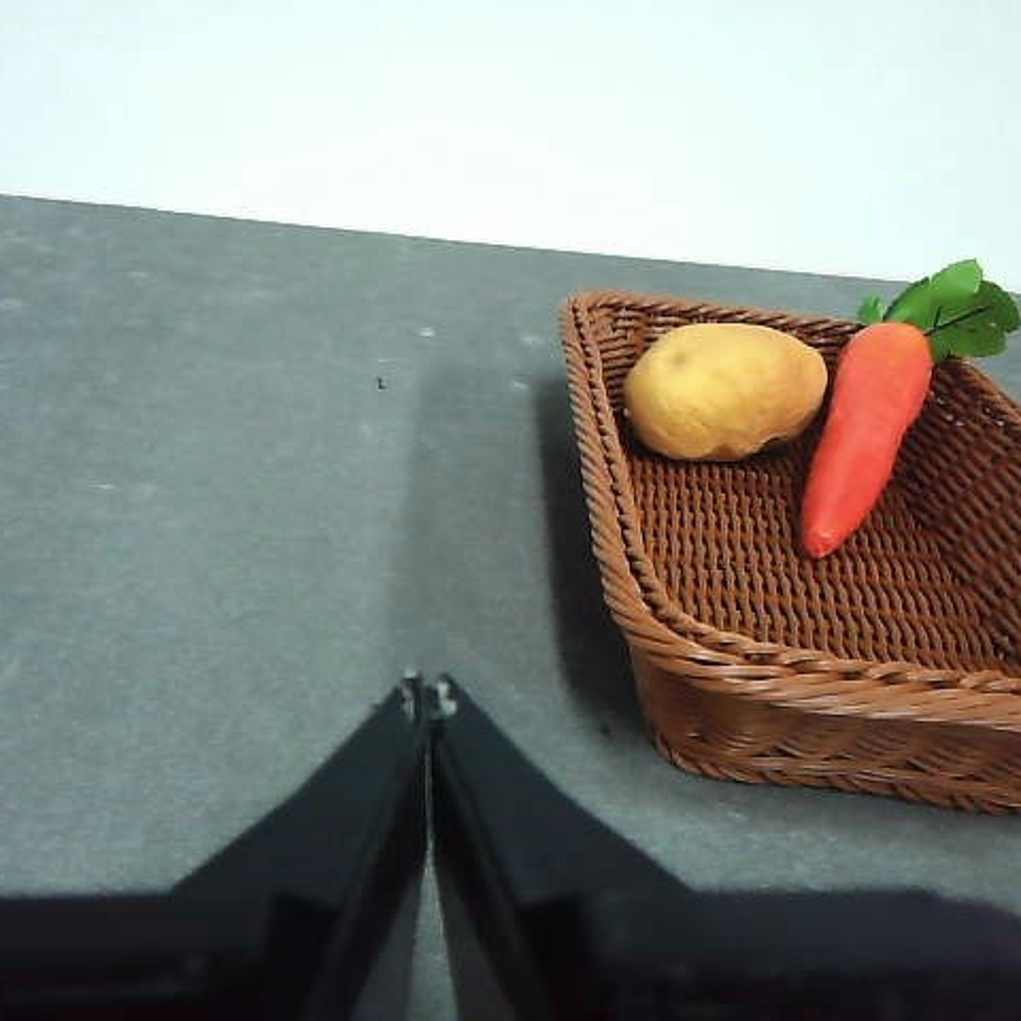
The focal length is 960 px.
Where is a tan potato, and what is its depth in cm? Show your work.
Position in the image: (717, 392)
Edges: (626, 392), (824, 392)
Apparent span = 824 − 626 = 198 px
True span ≈ 8.6 cm
Depth = focal length × true span ÷ apparent span = 960 × 8.6 ÷ 198 = 41.7 cm
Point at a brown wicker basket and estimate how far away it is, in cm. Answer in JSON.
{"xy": [845, 690], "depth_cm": 23.6}
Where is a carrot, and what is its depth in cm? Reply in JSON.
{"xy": [949, 313], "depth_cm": 43.5}
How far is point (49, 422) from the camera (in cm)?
41.4
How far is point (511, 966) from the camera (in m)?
0.076
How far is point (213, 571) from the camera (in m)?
0.340
